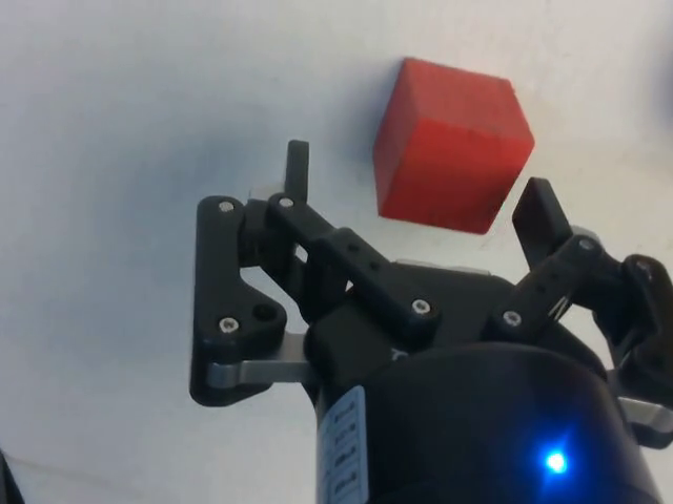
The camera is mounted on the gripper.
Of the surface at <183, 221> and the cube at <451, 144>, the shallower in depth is the cube at <451, 144>.
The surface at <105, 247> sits 34 cm from the camera.
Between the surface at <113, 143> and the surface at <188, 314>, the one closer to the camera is the surface at <113, 143>.
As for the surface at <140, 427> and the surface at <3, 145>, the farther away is the surface at <140, 427>.
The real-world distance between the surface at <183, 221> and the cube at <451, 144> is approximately 15 cm.
